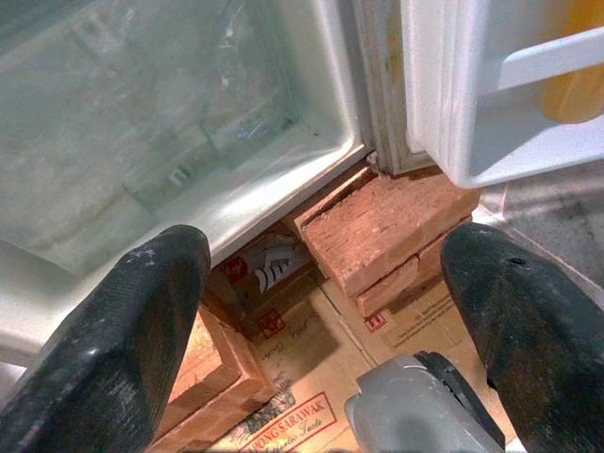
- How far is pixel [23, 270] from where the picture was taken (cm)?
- Roughly 40.4 cm from the viewpoint.
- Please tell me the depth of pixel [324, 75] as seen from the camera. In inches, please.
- 15.6 in or so.
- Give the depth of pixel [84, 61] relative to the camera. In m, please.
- Roughly 0.332 m from the viewpoint.
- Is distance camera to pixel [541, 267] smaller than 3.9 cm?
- no
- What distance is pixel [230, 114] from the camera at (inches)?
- Somewhere near 17.7 in.
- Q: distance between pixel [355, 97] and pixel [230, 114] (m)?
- Roughly 0.149 m.
